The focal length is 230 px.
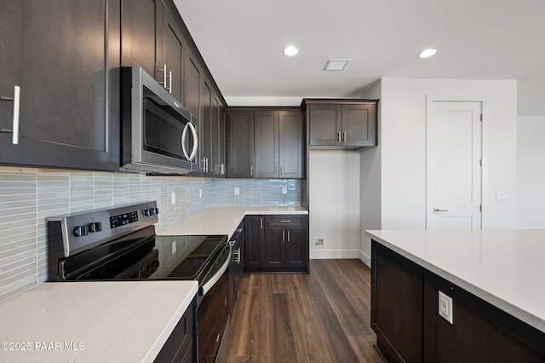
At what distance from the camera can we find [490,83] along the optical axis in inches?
118

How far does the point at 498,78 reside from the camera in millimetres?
2951

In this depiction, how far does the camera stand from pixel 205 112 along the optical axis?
2.30m

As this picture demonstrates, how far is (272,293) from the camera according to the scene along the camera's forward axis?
8.51 ft

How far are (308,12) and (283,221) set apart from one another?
2272 mm

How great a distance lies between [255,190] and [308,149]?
1104 mm

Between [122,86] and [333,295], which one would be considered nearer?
[122,86]

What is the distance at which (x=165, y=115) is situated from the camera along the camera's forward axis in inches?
46.6

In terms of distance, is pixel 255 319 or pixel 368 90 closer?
pixel 255 319

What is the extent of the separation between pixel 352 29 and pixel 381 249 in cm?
178

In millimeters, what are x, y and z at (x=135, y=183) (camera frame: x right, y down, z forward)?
(-933, 15, 1581)

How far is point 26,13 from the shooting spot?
55 centimetres

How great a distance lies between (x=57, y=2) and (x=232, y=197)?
3.15 m

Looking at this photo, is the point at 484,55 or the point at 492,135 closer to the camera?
the point at 484,55

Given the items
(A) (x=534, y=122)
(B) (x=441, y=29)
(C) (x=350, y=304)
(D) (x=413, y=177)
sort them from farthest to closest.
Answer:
(A) (x=534, y=122) → (D) (x=413, y=177) → (C) (x=350, y=304) → (B) (x=441, y=29)

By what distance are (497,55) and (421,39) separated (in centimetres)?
102

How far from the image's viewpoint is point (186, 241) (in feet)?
5.04

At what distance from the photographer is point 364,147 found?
3336 mm

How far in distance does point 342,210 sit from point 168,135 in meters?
3.07

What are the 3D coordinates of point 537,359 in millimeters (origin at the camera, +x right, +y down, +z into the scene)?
(817, 547, 713)

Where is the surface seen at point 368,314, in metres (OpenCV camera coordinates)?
(0.91, 1.26, 2.19)

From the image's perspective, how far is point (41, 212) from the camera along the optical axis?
2.98 ft

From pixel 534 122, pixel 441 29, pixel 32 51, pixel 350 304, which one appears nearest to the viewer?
pixel 32 51
